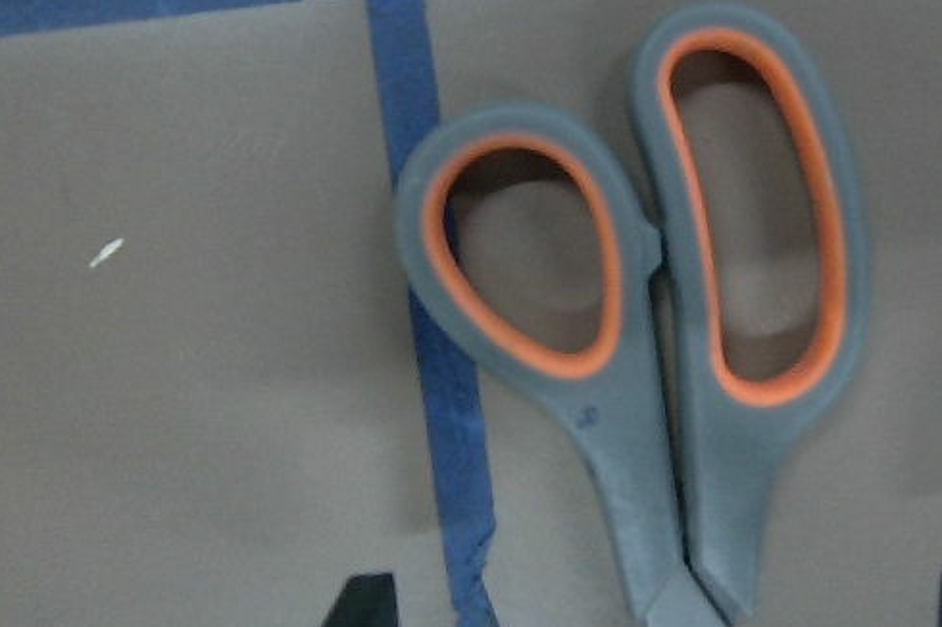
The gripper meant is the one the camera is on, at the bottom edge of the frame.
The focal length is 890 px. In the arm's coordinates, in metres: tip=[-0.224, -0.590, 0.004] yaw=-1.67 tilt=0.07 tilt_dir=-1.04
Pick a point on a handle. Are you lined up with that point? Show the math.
Handle: at (739, 422)
Where the gripper would land: (664, 597)
Error right in the picture ≈ 0.013 m
Error up in the picture ≈ 0.032 m
Picture right, in the arm's axes = (cos(yaw), sin(yaw)) = (cos(-1.67), sin(-1.67)) = (-0.099, -0.995)
Picture up, in the arm's axes = (-sin(yaw), cos(yaw)) = (0.995, -0.099)
Move = error right × picture right + error up × picture up = 0.013 × (-0.099, -0.995) + 0.032 × (0.995, -0.099) = (0.031, -0.016) m
Target = tip + move = (-0.224, -0.590) + (0.031, -0.016) = (-0.193, -0.606) m
Length of the move = √(0.031² + (-0.016)²) = 0.035 m
Lined up (within 0.02 m)? 0.035 ≥ 0.02, so no
